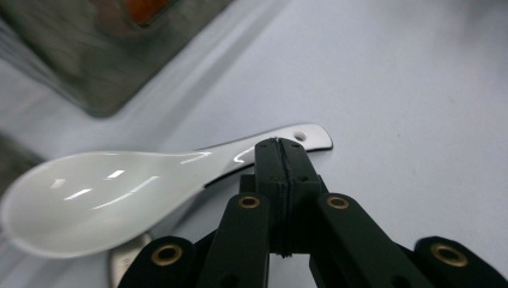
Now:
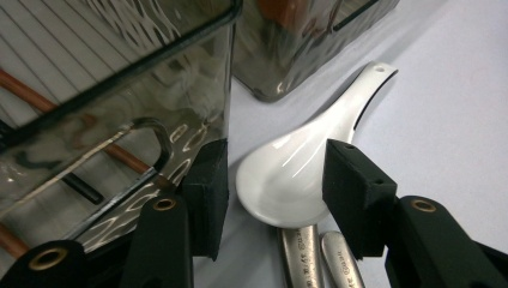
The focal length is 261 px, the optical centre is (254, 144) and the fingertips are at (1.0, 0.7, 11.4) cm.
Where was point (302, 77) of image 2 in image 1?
[139, 81]
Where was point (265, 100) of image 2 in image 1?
[98, 115]
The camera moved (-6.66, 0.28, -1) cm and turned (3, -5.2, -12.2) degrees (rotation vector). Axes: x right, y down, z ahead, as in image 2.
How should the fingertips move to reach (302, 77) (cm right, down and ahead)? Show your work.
Match in image 1: (139, 81)
Lens distortion: small
With the camera's turn undone = (139, 81) rotated by (-3, 5.2, 12.2) degrees = (181, 78)
Disparity in x = 181 − 302 = -121 px
Pixels from centre = 181 − 254 = -73 px
Depth = (focal length × move right − pixels from centre × move ahead) / disparity = (261 × (-6.66) − (-73) × (-1)) / (-121) = (-1738.26 − 73) / (-121) = -1811.26 / (-121) = 15.0 cm
Right of the camera = (x − centre x) × depth / focal length = (302 − 254) × 15.0 / 261 = 2.8 cm
Down from the camera = (y − centre y) × depth / focal length = (77 − 144) × 15.0 / 261 = -3.9 cm
From the fingertips = (right, down, depth) − fingertips = (2.8, -3.9, 15.0) − (1.0, 0.7, 11.4) = (1.8, -4.6, 3.6) cm
Between the fingers? no
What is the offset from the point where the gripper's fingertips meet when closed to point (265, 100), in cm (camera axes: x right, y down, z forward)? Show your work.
Match in image 1: (98, 115)
Lens distortion: small
With the camera's turn undone = (98, 115) rotated by (-3, 5.2, 12.2) degrees = (137, 102)
Disparity in x = 137 − 265 = -128 px
Pixels from centre = 137 − 254 = -117 px
Depth = (focal length × move right − pixels from centre × move ahead) / disparity = (261 × (-6.66) − (-117) × (-1)) / (-128) = (-1738.26 − 117) / (-128) = -1855.26 / (-128) = 14.5 cm
Right of the camera = (x − centre x) × depth / focal length = (265 − 254) × 14.5 / 261 = 0.6 cm
Down from the camera = (y − centre y) × depth / focal length = (100 − 144) × 14.5 / 261 = -2.4 cm
From the fingertips = (right, down, depth) − fingertips = (0.6, -2.4, 14.5) − (1.0, 0.7, 11.4) = (-0.4, -3.1, 3.1) cm
Between the fingers? no
